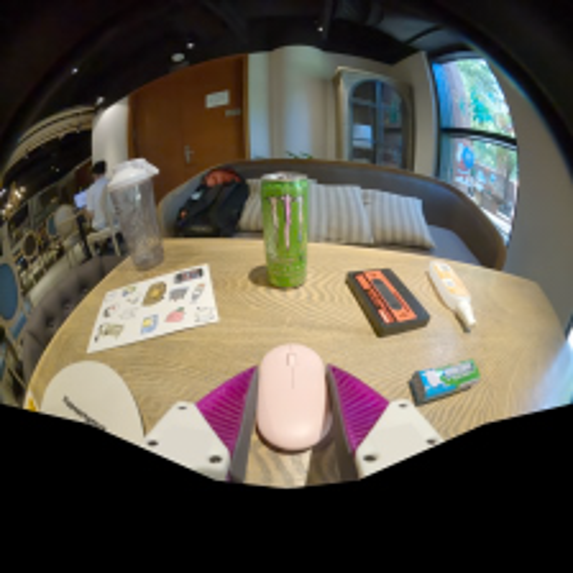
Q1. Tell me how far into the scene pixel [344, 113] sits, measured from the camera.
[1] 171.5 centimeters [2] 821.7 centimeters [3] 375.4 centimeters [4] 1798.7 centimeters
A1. [1] 171.5 centimeters

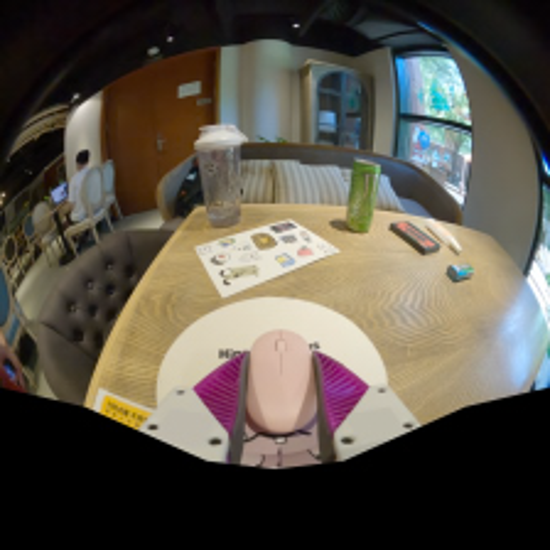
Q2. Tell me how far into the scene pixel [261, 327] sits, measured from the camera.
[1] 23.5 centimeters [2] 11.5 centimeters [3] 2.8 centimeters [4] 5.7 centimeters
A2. [1] 23.5 centimeters

